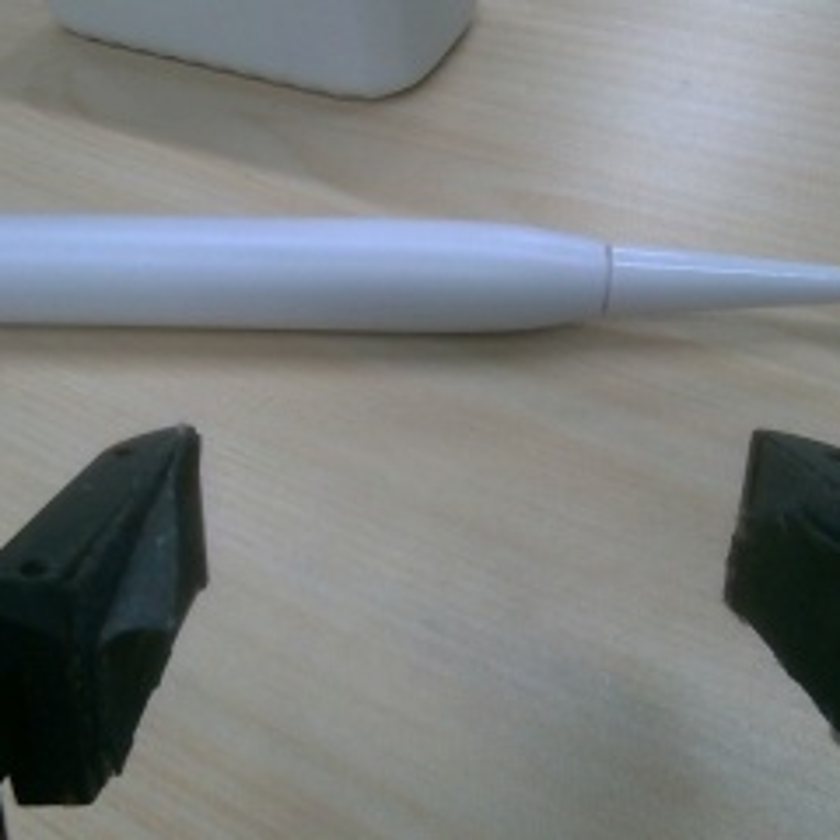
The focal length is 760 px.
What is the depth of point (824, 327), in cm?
16.7
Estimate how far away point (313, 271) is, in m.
0.165
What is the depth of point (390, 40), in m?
0.206
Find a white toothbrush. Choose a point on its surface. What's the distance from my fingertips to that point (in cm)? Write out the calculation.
Where the fingertips would meet: pixel (457, 478), depth ≈ 11.2 cm
White toothbrush: pixel (386, 274), depth ≈ 16.4 cm
Ahead = object depth - fingertip depth = 16.4 - 11.2 = 5.2 cm
Right of the fingertips ≈ -1.1 cm
Down from the fingertips ≈ -4.0 cm
Total distance = sqrt(ahead^2 + right^2 + down^2) = sqrt(5.2^2 + (-1.1)^2 + (-4.0)^2) = 6.7 cm
